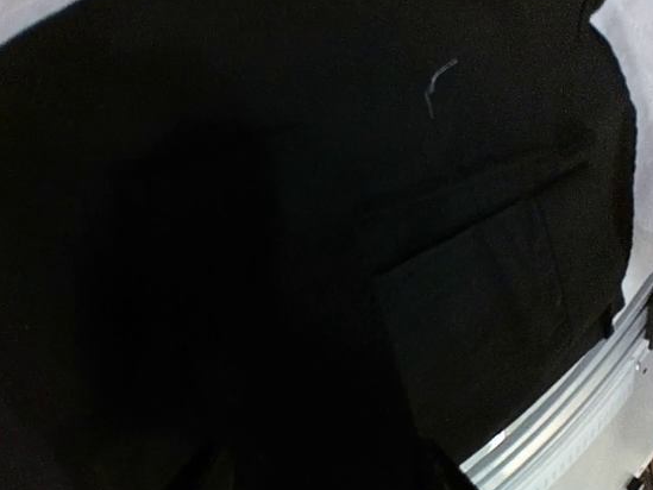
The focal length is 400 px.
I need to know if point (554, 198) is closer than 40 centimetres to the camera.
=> Yep.
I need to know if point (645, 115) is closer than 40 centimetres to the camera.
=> Yep.
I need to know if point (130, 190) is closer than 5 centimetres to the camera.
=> Nope.
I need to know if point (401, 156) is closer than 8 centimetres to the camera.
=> Nope.
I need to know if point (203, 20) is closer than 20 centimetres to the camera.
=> Yep.
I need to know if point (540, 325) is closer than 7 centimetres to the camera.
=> Nope.
